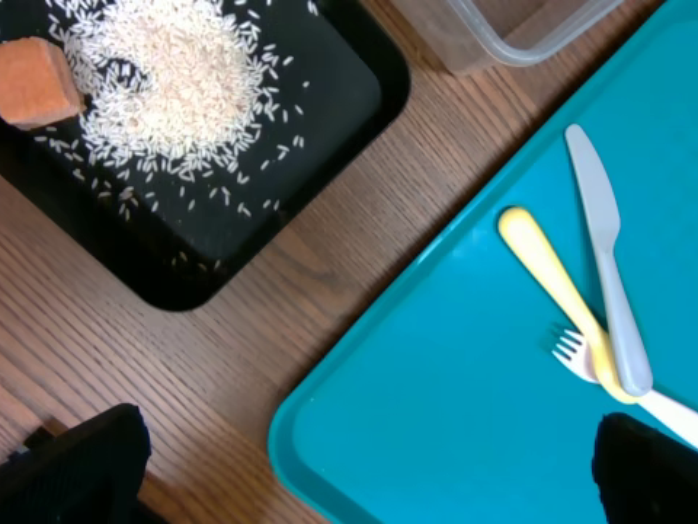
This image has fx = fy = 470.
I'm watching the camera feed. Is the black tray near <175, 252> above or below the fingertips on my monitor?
In the photo, the black tray near <175, 252> is above the fingertips.
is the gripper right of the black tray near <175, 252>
Yep
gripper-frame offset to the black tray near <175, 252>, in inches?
It's 5 in left, 2 in down and 7 in forward in the gripper's frame.
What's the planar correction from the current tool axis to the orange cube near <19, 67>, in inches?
Go 7 in left and 2 in up.
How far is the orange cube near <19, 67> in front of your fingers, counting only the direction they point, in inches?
Roughly 7 in ahead of the tips.
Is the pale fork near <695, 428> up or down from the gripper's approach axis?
For pointing at the pale fork near <695, 428>, the required vertical shift in gripper coordinates is down.
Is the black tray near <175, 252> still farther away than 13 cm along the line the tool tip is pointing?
Yep
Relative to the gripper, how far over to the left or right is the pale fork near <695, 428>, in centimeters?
Something like 23 cm right.
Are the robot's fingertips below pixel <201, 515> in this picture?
Nope.
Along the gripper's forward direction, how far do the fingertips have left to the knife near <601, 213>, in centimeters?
Still 21 cm.
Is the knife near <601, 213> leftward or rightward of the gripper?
Easy: right.
